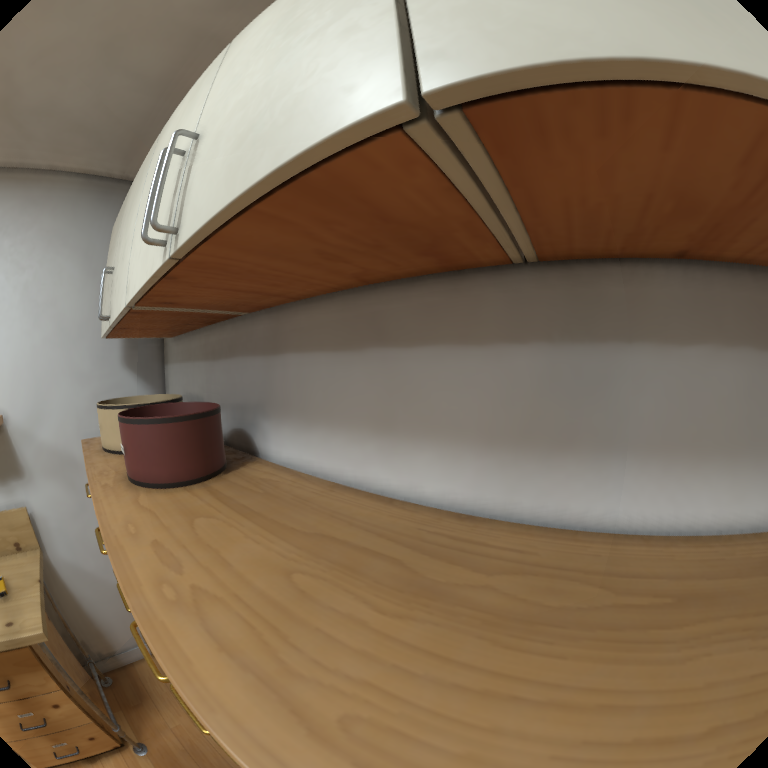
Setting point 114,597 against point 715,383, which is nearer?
point 715,383

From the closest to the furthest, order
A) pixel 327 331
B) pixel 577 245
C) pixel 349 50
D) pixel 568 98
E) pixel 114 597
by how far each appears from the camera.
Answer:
pixel 568 98
pixel 349 50
pixel 577 245
pixel 327 331
pixel 114 597

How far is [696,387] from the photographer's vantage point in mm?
281

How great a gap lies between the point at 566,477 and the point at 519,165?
1.351 feet

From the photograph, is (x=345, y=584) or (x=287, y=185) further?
(x=345, y=584)

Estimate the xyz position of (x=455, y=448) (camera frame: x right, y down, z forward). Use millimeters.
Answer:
(118, 106, 501)

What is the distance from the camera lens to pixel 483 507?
0.478 meters

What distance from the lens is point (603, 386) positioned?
1.197ft

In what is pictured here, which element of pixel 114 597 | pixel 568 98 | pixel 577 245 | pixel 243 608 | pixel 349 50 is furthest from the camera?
pixel 114 597

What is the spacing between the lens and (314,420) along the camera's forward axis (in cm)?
68.3

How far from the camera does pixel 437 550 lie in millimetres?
388

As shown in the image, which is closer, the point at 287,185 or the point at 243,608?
the point at 287,185

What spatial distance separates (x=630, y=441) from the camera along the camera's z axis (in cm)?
34.4

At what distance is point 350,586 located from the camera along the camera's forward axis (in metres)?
0.315

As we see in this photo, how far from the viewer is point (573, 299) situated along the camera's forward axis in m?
0.379

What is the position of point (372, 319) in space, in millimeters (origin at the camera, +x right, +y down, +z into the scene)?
(-21, -120, 576)

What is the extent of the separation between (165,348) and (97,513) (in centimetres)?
113.0

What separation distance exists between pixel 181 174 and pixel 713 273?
0.775m

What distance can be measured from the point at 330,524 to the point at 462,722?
14.60 inches

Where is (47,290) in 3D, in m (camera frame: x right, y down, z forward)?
(-1.459, -0.405, 0.750)

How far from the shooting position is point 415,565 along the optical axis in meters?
0.356

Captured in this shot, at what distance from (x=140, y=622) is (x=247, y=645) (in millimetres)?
128

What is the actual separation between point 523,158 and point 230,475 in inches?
30.82
